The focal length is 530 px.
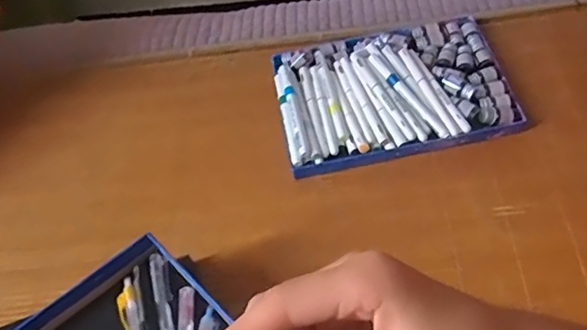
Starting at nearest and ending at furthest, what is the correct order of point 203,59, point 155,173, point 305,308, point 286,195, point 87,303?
1. point 305,308
2. point 87,303
3. point 286,195
4. point 155,173
5. point 203,59

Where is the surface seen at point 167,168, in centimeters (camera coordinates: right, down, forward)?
(-14.6, 0.5, 64.6)

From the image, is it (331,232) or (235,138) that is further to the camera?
(235,138)

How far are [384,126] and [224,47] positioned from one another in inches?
10.96

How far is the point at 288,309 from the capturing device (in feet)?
0.57

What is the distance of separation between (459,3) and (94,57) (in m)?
0.53

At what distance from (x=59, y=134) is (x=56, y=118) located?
0.108 ft

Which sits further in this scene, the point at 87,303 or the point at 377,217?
the point at 377,217

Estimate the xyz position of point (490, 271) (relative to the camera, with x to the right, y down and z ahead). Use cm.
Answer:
(19.2, 10.4, 48.9)

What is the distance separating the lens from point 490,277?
1.593 feet

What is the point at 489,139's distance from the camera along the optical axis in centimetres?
59.1

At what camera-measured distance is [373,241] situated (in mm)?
534

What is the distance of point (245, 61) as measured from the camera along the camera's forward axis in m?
0.72

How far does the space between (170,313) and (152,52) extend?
1.404 ft

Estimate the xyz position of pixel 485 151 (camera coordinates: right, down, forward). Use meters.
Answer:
(0.221, -0.015, 0.581)

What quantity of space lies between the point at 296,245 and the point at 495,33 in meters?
0.39

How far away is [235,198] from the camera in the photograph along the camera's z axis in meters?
0.60

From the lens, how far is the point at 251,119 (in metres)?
0.66

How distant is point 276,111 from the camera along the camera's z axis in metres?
0.65

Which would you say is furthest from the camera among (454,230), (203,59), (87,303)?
(203,59)

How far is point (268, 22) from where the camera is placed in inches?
31.25

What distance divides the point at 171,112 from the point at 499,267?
17.15 inches
